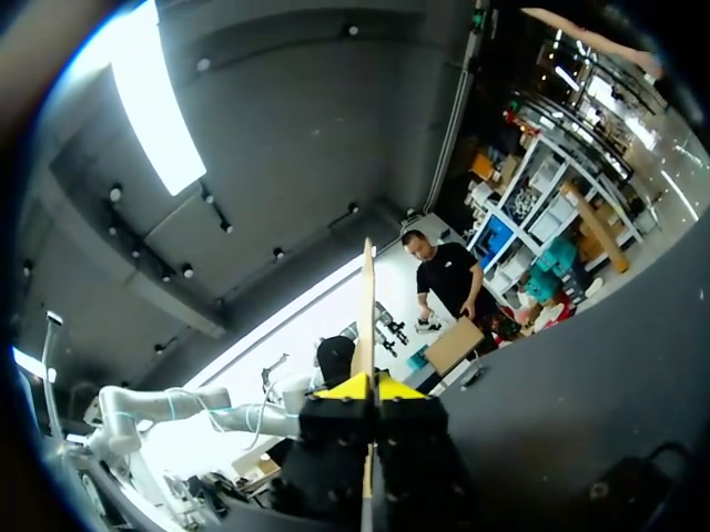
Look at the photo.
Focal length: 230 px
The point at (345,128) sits 7.6 feet from the camera.
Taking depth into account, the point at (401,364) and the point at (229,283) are 9.3 feet apart.
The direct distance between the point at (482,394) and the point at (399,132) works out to 10.5 feet.
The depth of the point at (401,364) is 10.4 feet.
